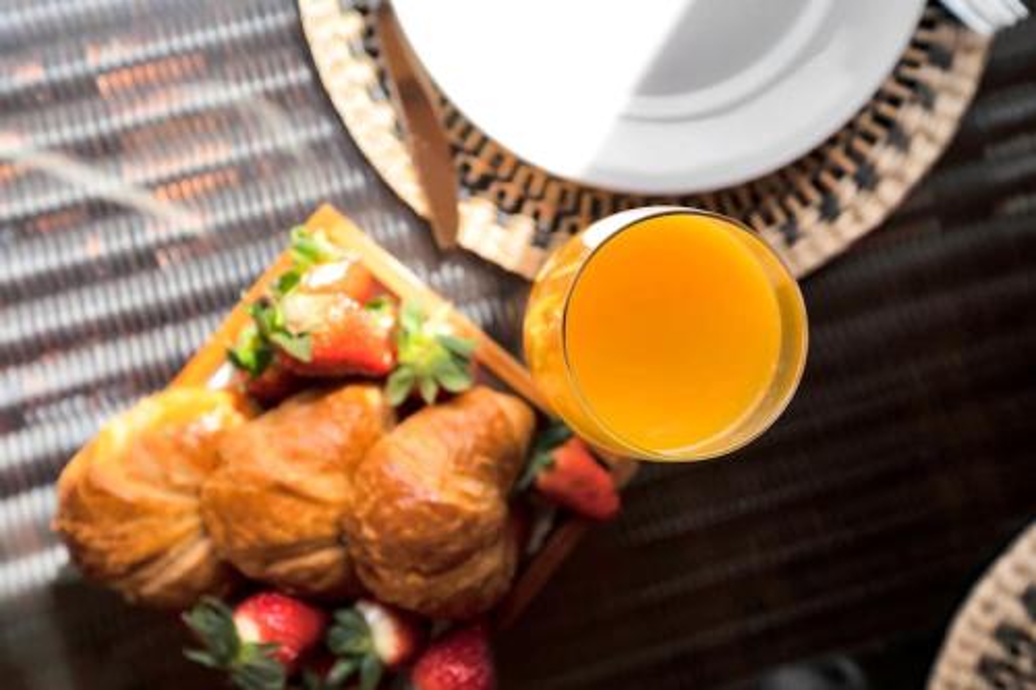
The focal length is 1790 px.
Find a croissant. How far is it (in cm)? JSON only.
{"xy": [442, 506], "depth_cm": 56.7}
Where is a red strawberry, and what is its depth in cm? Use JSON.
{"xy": [336, 336], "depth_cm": 57.8}
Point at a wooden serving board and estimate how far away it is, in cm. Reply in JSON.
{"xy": [465, 326], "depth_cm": 61.3}
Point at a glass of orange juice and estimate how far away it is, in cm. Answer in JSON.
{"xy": [666, 334], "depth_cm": 58.9}
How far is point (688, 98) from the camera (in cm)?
60.1
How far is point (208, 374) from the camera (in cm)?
61.5
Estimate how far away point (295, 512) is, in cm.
57.4
